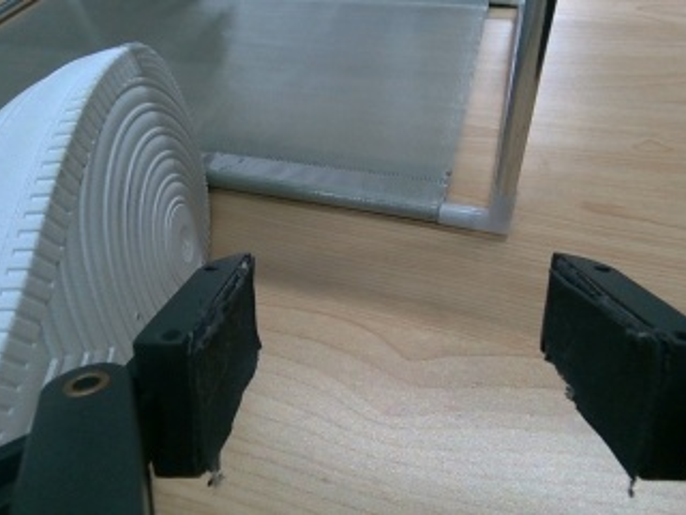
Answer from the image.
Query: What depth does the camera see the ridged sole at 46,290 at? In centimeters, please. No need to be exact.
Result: Its depth is about 12 cm.
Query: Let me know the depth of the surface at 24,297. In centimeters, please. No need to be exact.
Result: Roughly 11 cm.
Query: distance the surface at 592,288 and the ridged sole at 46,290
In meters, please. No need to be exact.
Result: Estimated: 0.13 m.
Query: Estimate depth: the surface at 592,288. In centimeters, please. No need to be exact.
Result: Its depth is about 8 cm.
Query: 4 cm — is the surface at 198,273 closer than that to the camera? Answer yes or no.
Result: No.
